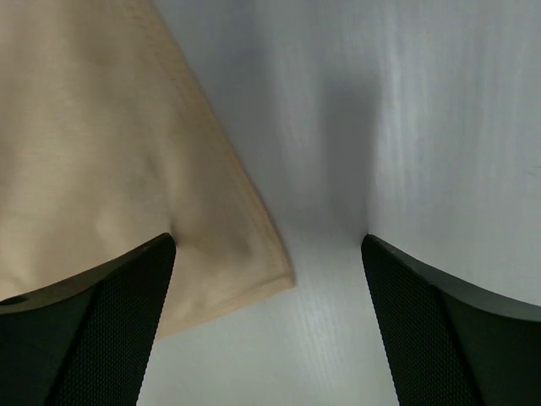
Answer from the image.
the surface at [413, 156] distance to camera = 13.3 cm
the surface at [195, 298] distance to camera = 17.1 cm
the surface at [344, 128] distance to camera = 12.8 cm
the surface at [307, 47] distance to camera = 11.5 cm
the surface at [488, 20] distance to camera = 11.0 cm
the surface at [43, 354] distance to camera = 6.7 cm
